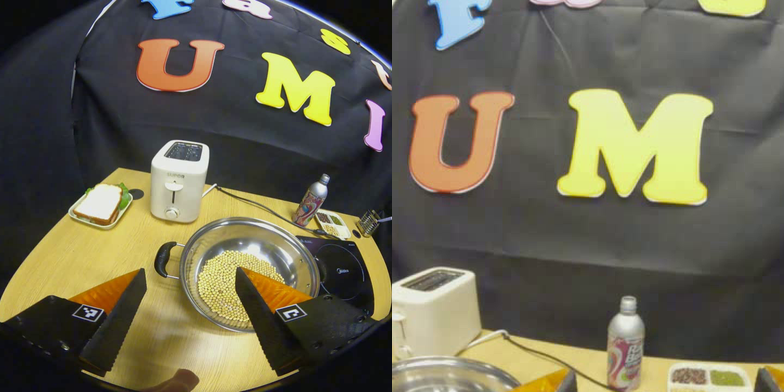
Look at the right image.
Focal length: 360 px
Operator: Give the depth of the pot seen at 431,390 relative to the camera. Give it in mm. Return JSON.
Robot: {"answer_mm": 450}
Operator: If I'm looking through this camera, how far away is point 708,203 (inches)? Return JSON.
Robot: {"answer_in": 31.0}
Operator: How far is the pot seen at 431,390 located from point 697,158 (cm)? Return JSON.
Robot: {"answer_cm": 78.6}
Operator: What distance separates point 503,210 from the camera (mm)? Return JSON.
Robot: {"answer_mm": 894}
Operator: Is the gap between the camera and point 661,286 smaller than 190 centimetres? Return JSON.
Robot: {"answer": true}
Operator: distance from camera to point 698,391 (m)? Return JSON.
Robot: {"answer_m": 0.505}
